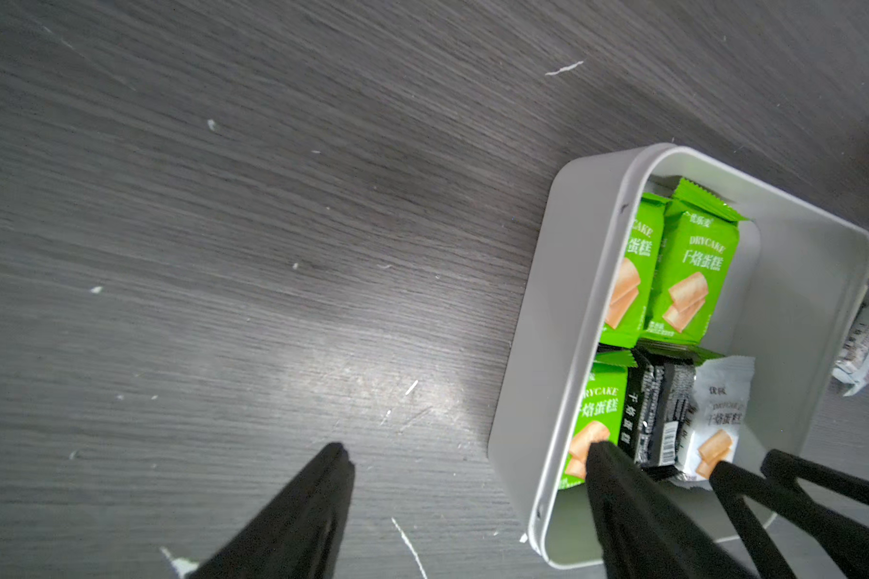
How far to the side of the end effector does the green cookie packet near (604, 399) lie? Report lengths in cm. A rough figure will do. Right by 7 centimeters
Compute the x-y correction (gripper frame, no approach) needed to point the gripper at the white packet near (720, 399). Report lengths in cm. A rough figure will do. Right by 16 centimeters, then down by 7 centimeters
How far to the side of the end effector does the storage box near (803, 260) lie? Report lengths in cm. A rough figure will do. Right by 22 centimeters
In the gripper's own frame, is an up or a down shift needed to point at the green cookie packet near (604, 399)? Down
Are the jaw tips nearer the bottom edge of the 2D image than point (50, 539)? No
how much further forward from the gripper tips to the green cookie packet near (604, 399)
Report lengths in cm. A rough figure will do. 6 centimeters
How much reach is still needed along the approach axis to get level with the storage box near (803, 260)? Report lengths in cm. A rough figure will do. 13 centimeters
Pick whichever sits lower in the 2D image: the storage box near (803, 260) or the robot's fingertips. The robot's fingertips
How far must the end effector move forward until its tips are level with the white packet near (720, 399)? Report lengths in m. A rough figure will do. 0.09 meters
